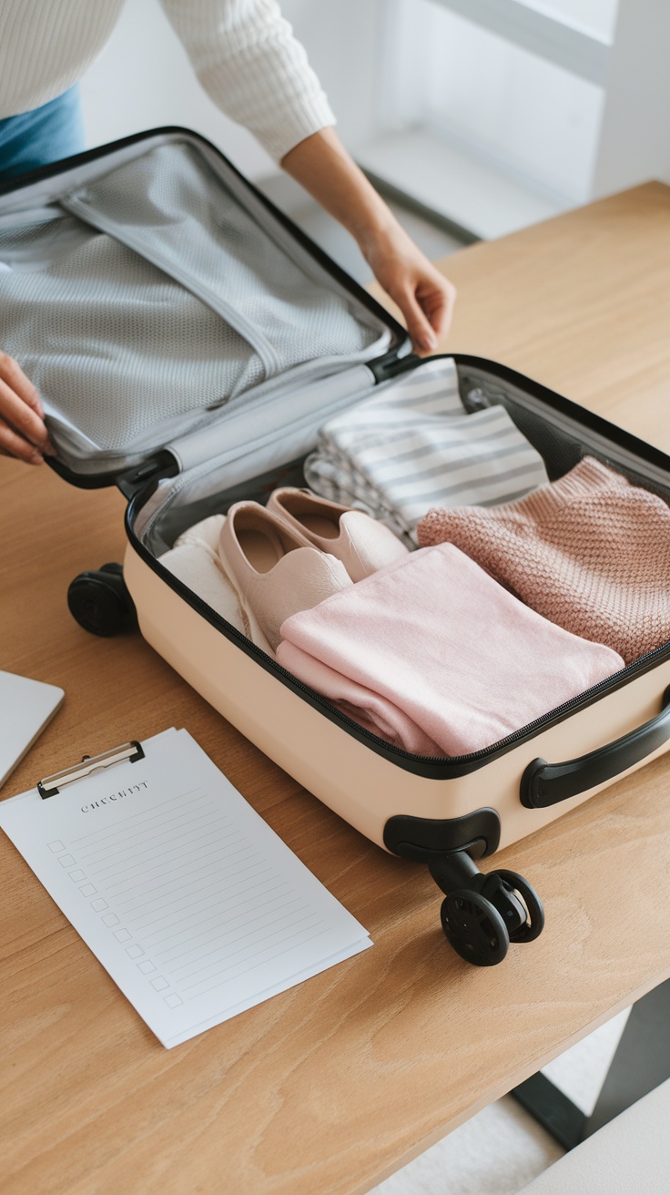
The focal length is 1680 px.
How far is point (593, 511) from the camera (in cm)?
141.7
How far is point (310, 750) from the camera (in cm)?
127.1
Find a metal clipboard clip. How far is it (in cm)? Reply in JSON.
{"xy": [88, 767], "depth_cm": 134.4}
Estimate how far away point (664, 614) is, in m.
1.32
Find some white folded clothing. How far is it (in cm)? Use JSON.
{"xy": [421, 452], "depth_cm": 153.6}
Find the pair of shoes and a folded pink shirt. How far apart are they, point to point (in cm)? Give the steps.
Pair of shoes: at (298, 555), depth ≈ 135.1 cm
Folded pink shirt: at (437, 656), depth ≈ 128.3 cm
Gap in the image plane ≈ 13.4 cm
Depth gap = 135.1 - 128.3 = 6.8 cm
Total distance = sqrt(gap in the image plane^2 + depth gap^2) = sqrt(13.4^2 + 6.8^2) = 15.0 cm
